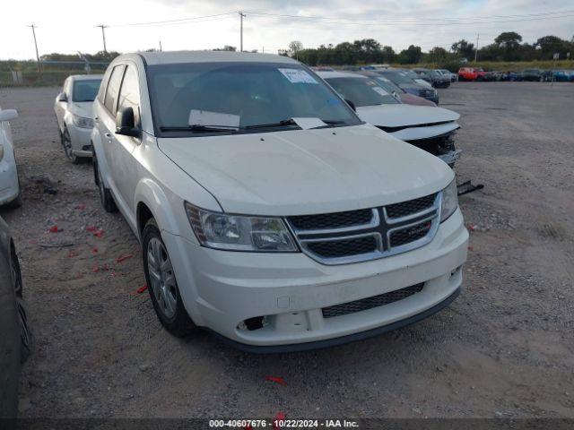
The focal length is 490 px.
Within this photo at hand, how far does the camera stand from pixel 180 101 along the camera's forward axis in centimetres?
379

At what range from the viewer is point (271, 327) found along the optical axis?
270 cm

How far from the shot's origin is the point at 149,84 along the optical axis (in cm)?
385

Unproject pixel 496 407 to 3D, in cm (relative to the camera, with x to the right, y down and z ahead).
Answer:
(117, 107, 275)

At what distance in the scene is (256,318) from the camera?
8.86ft

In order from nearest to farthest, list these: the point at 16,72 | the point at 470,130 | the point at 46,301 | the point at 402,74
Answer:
the point at 46,301 → the point at 470,130 → the point at 402,74 → the point at 16,72

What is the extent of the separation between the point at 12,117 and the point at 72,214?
129 centimetres

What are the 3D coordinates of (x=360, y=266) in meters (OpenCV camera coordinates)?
(0.40, 0.28, 2.70)

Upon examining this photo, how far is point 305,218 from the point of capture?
2.66m

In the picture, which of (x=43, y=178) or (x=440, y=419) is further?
(x=43, y=178)

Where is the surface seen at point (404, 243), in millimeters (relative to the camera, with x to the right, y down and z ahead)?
(692, 166, 2893)

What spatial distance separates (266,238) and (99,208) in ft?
13.9

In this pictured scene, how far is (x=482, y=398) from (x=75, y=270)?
11.6ft

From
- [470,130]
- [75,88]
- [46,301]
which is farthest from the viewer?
[470,130]

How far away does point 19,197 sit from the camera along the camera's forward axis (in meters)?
6.14

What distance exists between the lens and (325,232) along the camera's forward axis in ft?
8.71

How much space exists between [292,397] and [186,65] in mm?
2757

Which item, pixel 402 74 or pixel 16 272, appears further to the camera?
pixel 402 74

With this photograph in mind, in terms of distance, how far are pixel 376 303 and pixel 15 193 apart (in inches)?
191

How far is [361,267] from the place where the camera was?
269 cm

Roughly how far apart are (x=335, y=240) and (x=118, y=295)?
2187 mm

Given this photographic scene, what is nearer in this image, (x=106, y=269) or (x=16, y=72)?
(x=106, y=269)

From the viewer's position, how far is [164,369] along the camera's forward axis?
308 cm
